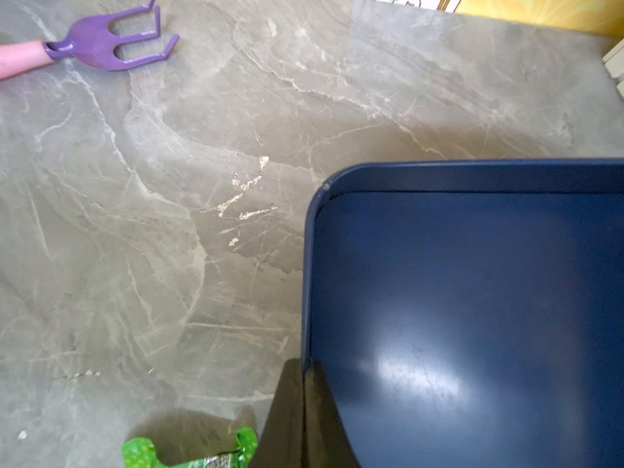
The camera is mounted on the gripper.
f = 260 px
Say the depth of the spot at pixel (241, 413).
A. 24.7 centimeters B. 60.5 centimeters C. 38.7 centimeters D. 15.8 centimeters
D. 15.8 centimeters

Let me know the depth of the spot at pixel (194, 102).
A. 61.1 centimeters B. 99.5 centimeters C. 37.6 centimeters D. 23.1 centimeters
D. 23.1 centimeters

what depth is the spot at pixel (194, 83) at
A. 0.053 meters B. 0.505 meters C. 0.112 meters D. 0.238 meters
D. 0.238 meters

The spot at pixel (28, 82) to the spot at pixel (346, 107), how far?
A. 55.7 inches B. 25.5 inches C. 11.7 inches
C. 11.7 inches

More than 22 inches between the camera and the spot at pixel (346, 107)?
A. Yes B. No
B. No

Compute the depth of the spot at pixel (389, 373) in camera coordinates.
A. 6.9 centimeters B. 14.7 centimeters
B. 14.7 centimeters

